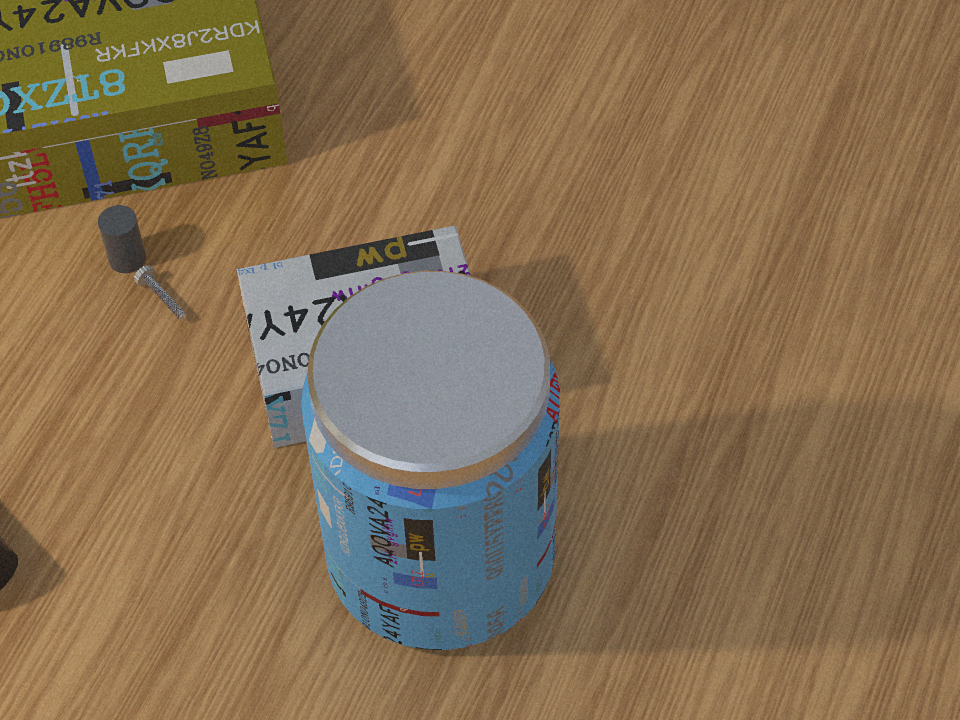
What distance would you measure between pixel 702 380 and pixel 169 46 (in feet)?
0.886

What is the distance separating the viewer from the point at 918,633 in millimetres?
769

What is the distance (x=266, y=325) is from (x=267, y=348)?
1.1 cm

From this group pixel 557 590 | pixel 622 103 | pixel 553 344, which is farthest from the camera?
pixel 622 103

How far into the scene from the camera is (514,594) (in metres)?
0.747

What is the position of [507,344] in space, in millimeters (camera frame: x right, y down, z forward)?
(9, -5, 687)

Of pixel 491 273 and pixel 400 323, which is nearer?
pixel 400 323

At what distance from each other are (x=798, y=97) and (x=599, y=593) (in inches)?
10.70

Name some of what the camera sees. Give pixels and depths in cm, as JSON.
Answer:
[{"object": "bolt", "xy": [149, 279], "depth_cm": 86.2}]

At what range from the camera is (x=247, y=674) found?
76.4 centimetres

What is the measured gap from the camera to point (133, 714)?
0.756m

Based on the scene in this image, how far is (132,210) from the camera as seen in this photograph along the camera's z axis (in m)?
0.857

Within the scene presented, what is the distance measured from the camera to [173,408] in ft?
2.731

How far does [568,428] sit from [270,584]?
13.7cm

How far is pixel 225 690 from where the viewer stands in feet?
2.495

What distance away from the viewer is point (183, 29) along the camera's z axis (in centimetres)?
87.7

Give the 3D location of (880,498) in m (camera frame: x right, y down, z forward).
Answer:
(0.159, 0.055, 0.803)

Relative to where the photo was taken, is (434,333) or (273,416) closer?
(434,333)
